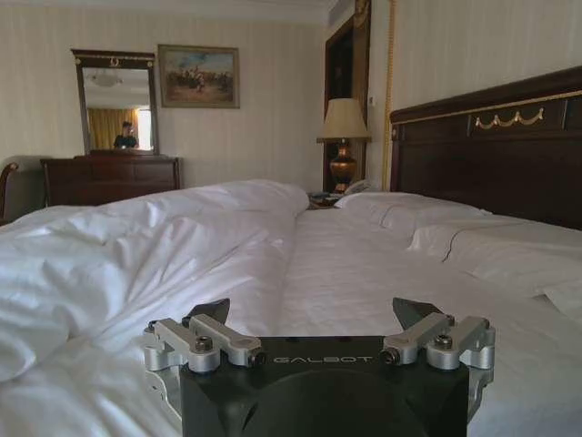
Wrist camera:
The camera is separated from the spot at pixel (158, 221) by 0.6 metres.
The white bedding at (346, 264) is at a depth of 1.1 metres.
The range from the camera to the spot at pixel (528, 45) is 1.4 metres.
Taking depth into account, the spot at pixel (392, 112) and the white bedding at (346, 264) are 1.5 metres apart.
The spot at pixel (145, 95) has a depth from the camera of 3.5 metres.
